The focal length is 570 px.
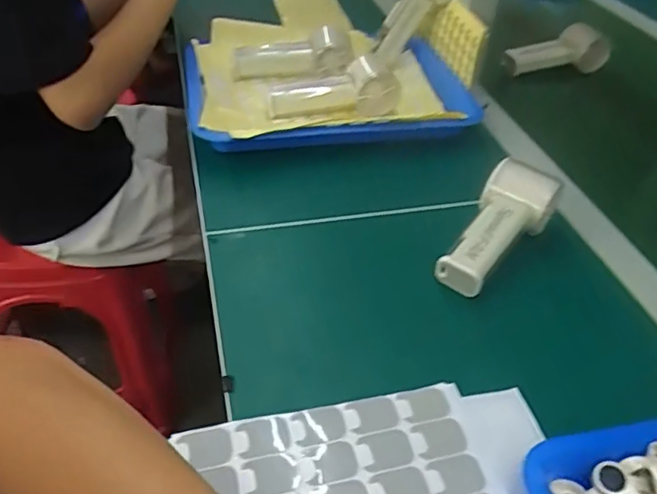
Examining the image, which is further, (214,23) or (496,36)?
(496,36)

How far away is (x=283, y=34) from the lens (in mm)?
779

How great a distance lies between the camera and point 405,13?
752mm

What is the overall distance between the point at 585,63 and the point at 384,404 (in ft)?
2.147

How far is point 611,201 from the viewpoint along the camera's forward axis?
1127 mm

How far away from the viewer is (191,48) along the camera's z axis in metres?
0.748

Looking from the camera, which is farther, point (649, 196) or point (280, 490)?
point (649, 196)

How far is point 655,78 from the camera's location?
3.037 feet

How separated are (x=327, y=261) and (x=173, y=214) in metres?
0.453

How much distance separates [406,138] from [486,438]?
13.85 inches

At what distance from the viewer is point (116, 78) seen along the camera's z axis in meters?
0.726

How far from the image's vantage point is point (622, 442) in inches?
14.13

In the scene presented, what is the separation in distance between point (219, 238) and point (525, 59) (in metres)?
0.536

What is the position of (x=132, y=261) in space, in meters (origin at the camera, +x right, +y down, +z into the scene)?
(-0.317, 0.024, 0.928)

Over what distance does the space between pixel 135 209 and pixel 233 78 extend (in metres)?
0.272

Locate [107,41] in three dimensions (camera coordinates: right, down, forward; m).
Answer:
(-0.248, -0.231, 0.646)

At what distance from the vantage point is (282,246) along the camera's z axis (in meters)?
0.541

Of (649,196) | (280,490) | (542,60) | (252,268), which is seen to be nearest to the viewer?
(280,490)

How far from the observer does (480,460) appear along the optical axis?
0.365 m

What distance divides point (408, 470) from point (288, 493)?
0.076 m

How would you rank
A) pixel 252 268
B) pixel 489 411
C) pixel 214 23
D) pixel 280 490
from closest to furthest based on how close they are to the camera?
pixel 280 490, pixel 489 411, pixel 252 268, pixel 214 23

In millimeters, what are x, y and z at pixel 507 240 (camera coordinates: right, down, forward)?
(155, -6, 497)

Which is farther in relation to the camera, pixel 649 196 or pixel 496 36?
pixel 496 36
